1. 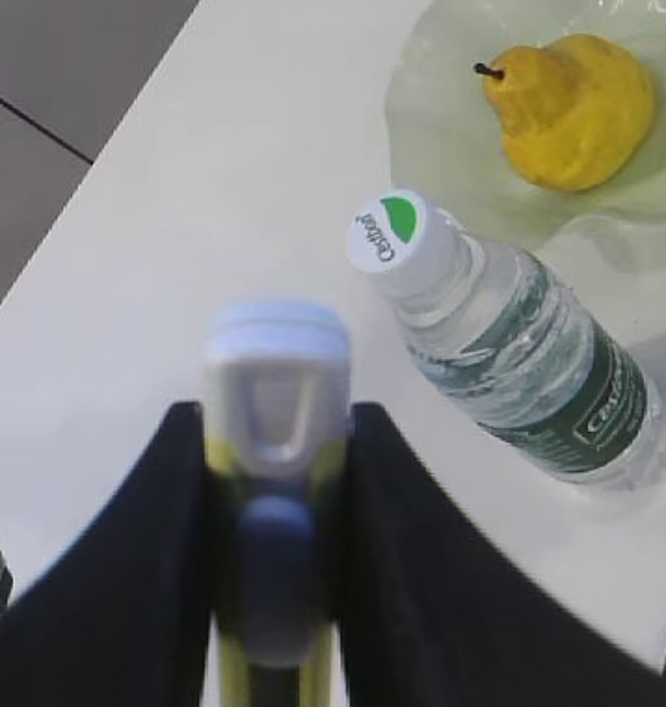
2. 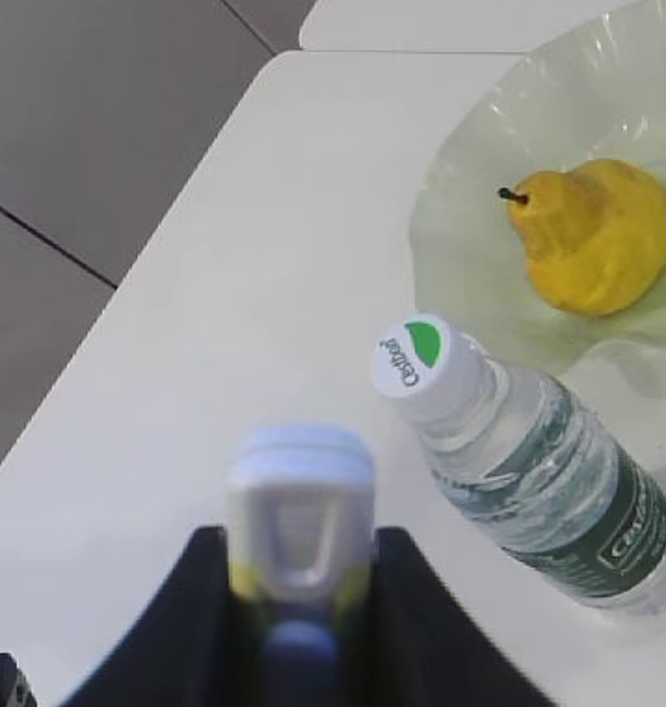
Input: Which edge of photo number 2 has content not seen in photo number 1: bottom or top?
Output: top
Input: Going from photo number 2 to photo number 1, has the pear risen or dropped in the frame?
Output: risen
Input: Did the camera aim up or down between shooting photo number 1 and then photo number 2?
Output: up
